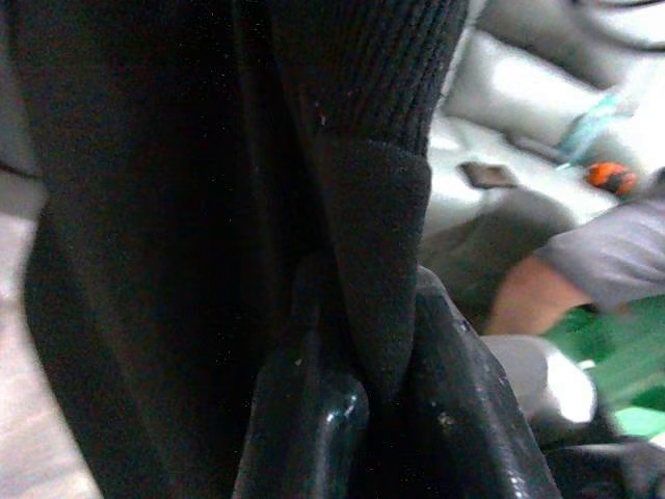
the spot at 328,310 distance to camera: 64 millimeters.
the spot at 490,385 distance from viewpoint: 58 millimeters.
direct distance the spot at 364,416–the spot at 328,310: 16 millimeters.
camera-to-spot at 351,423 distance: 56 millimeters.
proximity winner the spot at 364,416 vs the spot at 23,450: The spot at 364,416.
